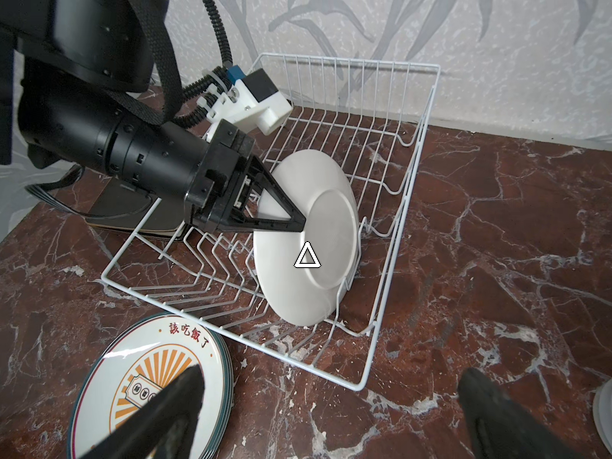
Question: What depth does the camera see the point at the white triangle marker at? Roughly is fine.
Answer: 27 centimeters

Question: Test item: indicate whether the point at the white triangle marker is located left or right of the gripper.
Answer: Left

